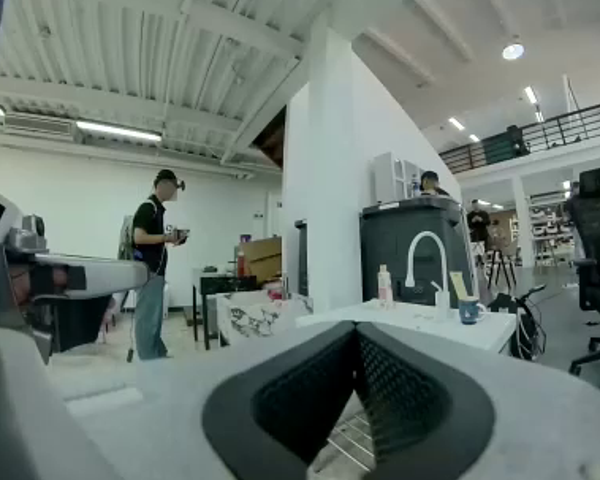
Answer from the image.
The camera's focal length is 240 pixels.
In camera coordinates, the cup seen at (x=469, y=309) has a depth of 0.68 m.
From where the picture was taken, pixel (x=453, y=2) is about 2.85 m away.
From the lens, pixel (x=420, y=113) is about 5.73 m away.
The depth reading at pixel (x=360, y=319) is 0.96 m.
